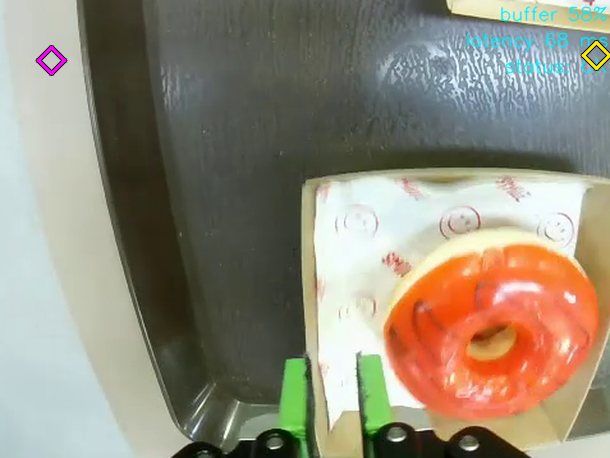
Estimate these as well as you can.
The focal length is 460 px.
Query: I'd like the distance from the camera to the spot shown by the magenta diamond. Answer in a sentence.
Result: The spot shown by the magenta diamond has a depth from the camera of 19.7 cm.
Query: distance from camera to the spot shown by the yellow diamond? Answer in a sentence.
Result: The distance between the camera and the spot shown by the yellow diamond comes out to 16.2 cm.
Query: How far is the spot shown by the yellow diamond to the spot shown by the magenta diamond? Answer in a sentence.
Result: The segment joining the spot shown by the yellow diamond and the spot shown by the magenta diamond has a length of 25.4 cm.
